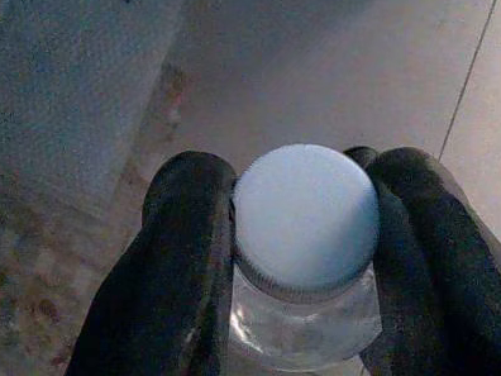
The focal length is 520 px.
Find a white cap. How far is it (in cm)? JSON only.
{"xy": [305, 203], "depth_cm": 8.7}
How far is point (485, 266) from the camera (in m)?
0.06
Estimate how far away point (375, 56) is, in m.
0.61
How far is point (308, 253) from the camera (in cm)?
8.4
